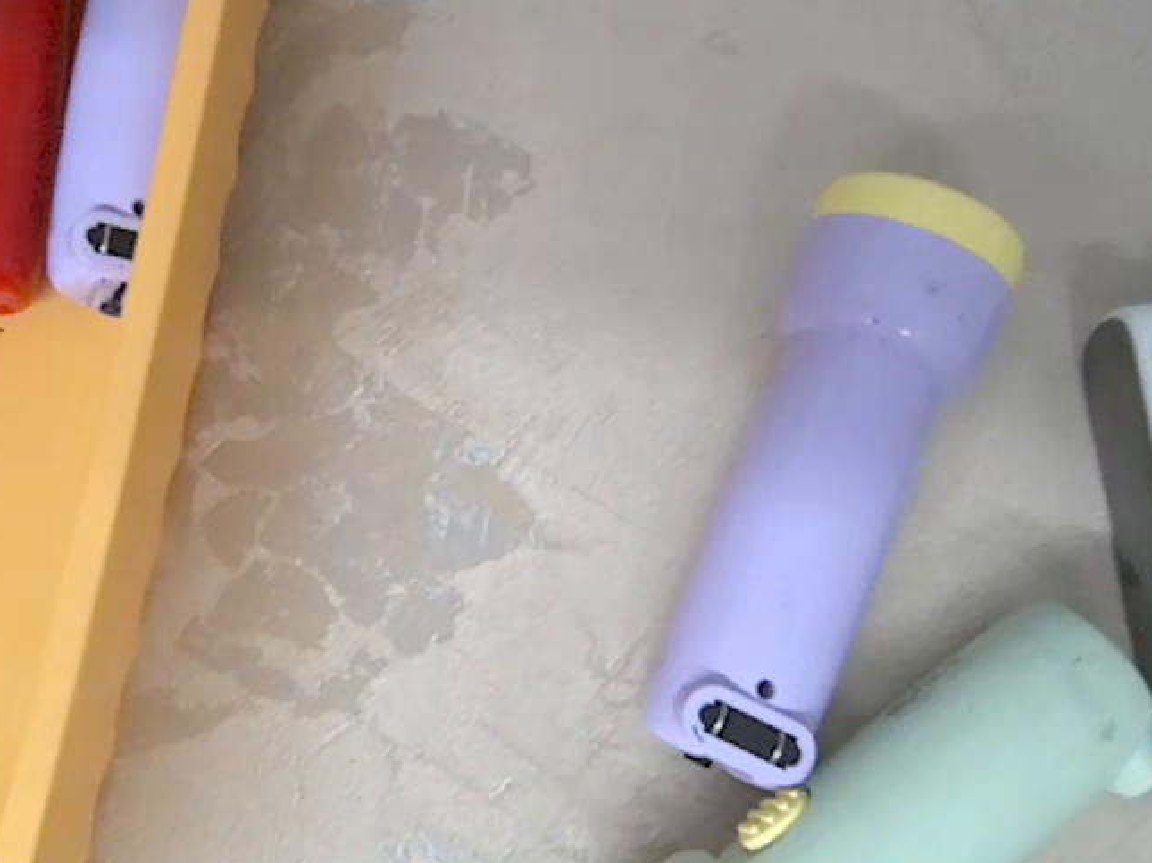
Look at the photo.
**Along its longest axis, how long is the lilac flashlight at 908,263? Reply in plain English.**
Based on the photo, the length of the lilac flashlight at 908,263 is estimated at 5 inches.

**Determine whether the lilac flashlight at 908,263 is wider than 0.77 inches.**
yes

